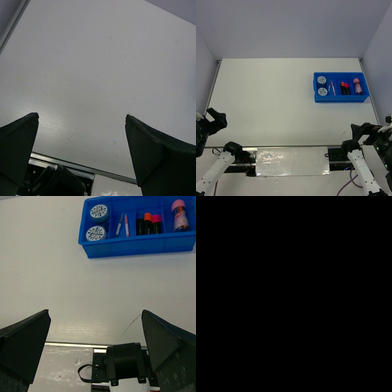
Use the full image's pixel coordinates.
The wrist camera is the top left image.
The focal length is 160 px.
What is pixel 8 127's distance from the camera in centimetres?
10.0

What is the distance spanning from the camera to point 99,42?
1.818ft

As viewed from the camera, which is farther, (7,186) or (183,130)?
(183,130)

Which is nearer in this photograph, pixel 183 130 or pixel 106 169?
pixel 106 169

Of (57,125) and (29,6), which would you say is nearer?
(57,125)

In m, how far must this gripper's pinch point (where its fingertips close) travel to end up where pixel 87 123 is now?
0.32

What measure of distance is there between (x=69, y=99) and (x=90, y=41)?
0.22m

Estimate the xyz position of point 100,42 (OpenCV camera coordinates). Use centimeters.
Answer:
(0.7, -18.9, 55.4)

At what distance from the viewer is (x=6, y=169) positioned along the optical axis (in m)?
0.09

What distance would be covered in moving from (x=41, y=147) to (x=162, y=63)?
50.9cm

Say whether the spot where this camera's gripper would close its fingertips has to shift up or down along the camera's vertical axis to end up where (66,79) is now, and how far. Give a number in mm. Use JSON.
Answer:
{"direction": "up", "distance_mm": 72}

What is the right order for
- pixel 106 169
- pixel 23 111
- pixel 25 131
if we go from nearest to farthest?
pixel 25 131 → pixel 23 111 → pixel 106 169

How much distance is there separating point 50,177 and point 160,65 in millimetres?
530

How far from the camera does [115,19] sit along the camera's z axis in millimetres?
608

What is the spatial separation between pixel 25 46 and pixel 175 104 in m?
0.53

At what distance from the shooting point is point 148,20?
26.07 inches

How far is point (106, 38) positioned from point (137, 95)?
0.23m

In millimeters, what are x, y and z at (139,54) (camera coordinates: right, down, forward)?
(151, -158, 595)

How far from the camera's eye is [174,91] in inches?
23.45

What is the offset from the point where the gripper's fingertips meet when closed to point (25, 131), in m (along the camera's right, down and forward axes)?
(-0.038, 0.007, -0.032)

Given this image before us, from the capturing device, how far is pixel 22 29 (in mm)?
478

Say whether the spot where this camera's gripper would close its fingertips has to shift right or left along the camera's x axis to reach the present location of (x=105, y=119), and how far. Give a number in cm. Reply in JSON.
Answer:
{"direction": "right", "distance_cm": 3.9}

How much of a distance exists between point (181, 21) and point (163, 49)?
20.6 cm

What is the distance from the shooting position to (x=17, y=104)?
0.41 meters

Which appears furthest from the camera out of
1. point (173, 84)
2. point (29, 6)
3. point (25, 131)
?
point (173, 84)

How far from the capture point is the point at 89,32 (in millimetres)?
553

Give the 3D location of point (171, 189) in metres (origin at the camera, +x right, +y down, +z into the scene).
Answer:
(0.034, 0.042, 0.074)
